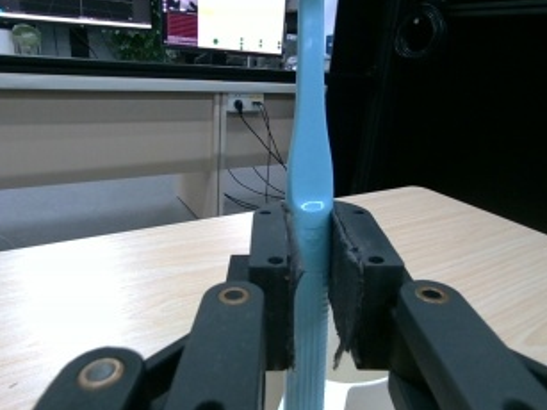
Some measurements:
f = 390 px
Pixel (351, 155) has a depth from the camera of 5 ft.
